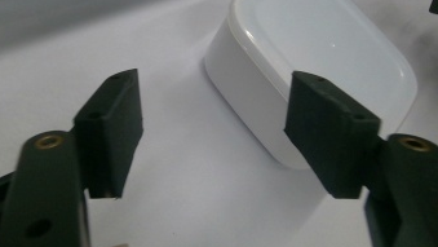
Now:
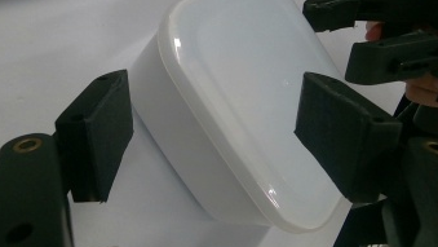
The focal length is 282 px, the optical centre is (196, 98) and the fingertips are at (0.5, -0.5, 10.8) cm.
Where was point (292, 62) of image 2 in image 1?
[339, 31]
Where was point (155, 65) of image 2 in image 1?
[227, 38]
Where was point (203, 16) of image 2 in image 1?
[259, 0]
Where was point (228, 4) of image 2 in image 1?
out of view
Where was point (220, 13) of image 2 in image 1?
out of view
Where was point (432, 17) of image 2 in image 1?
out of view
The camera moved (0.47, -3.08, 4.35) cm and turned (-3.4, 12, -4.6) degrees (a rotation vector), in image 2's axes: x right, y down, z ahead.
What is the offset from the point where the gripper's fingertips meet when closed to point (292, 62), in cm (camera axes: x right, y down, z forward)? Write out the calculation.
In image 1: (339, 31)
Lens distortion: small
Without the rotation = (339, 31) rotated by (3.4, -12, 4.6) degrees = (278, 28)
Disparity in y = 28 - 62 = -34 px
Pixels from centre = 28 - 98 = -70 px
Depth = (focal length * move down - pixels from centre * move ahead) / disparity = (282 * (-3.08) - (-70) * 4.35) / (-34) = (-868.56 - (-304.5)) / (-34) = -564.06 / (-34) = 16.6 cm
Right of the camera = (x - centre x) * depth / focal length = (292 - 196) * 16.6 / 282 = 5.7 cm
Down from the camera = (y - centre y) * depth / focal length = (62 - 98) * 16.6 / 282 = -2.1 cm
Offset = (right, down, depth) - fingertips = (5.7, -2.1, 16.6) - (0.5, -0.5, 10.8) = (5.2, -1.6, 5.8) cm
Between the fingers? no
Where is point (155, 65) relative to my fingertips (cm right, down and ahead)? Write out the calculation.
In image 1: (227, 38)
Lens distortion: small
Without the rotation = (227, 38) rotated by (3.4, -12, 4.6) degrees = (173, 21)
Disparity in y = 21 - 65 = -44 px
Pixels from centre = 21 - 98 = -77 px
Depth = (focal length * move down - pixels from centre * move ahead) / disparity = (282 * (-3.08) - (-77) * 4.35) / (-44) = (-868.56 - (-334.95)) / (-44) = -533.61 / (-44) = 12.1 cm
Right of the camera = (x - centre x) * depth / focal length = (155 - 196) * 12.1 / 282 = -1.8 cm
Down from the camera = (y - centre y) * depth / focal length = (65 - 98) * 12.1 / 282 = -1.4 cm
Offset = (right, down, depth) - fingertips = (-1.8, -1.4, 12.1) - (0.5, -0.5, 10.8) = (-2.3, -0.9, 1.3) cm
Between the fingers? no
